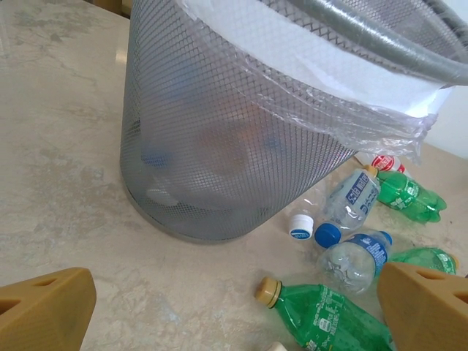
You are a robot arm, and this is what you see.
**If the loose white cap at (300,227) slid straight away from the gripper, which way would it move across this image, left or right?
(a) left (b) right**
b

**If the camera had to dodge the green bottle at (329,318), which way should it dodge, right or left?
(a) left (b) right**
a

